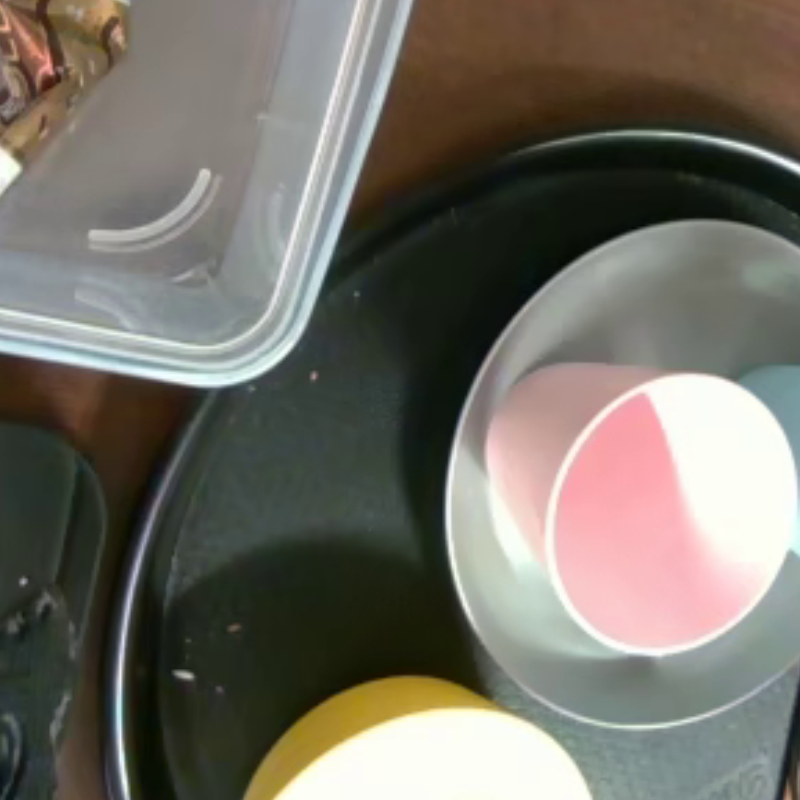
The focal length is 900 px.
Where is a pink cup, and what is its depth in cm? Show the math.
Position in the image: (638, 455)
Endpoints: (539, 559), (767, 412)
Size in the image = √((767 - 539)² + (559 - 412)²) = 271 px
Physical size ≈ 7.5 cm
Distance = focal length × physical size / size in the image = 900 × 7.5 / 271 = 24.9 cm
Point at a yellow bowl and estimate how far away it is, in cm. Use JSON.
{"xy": [402, 740], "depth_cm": 26.3}
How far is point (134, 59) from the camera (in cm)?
26.1
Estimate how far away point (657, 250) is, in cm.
32.3
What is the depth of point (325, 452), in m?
0.295
